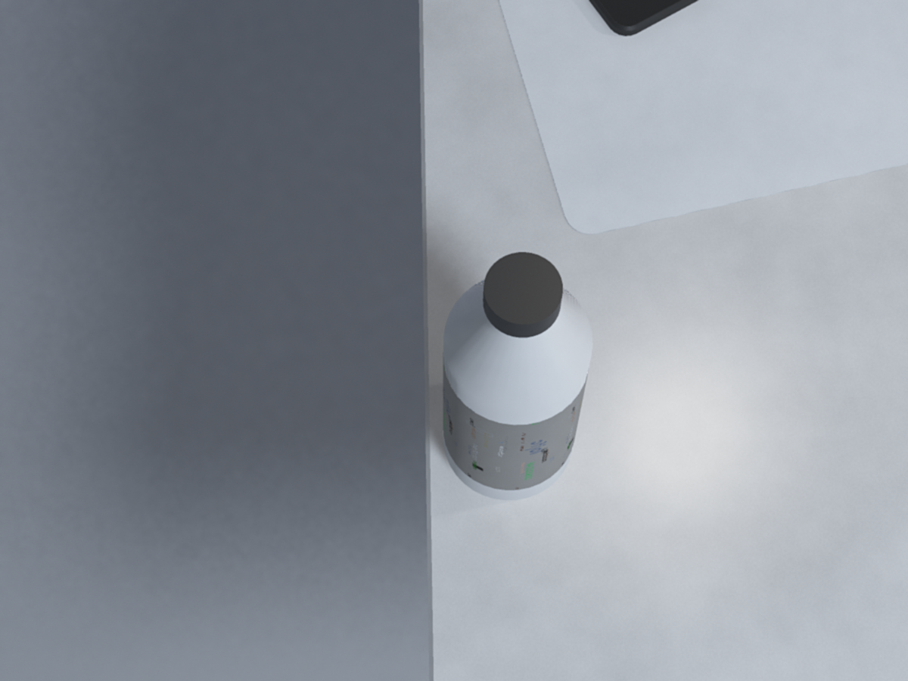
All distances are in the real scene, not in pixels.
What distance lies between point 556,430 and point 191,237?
1067mm

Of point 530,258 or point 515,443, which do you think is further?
point 515,443

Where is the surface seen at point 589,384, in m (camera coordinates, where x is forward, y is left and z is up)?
(0.852, -0.064, -0.020)

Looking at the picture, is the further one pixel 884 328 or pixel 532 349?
pixel 884 328

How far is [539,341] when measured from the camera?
700 mm

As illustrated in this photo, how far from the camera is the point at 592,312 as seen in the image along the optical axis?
86.6 centimetres

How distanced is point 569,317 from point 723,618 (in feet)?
0.588

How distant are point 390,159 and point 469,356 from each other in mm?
1111

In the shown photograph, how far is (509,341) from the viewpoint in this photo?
69.9cm

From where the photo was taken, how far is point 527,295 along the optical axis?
685mm

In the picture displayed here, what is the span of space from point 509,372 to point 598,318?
0.538 feet

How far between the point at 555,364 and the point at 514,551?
0.456 ft

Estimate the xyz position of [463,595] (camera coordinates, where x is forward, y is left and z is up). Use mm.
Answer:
(813, -4, -114)

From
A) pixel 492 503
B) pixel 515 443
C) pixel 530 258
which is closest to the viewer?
pixel 530 258

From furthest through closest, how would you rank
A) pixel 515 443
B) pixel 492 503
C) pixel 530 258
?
pixel 492 503 → pixel 515 443 → pixel 530 258

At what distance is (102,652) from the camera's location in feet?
5.303

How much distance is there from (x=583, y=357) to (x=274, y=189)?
1106mm

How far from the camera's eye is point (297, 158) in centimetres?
180.9

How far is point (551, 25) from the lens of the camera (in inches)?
36.48

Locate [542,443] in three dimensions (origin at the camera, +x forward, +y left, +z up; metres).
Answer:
(0.766, -0.037, -0.043)

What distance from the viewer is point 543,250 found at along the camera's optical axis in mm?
879

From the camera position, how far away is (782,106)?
2.983 feet

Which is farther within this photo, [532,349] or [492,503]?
[492,503]
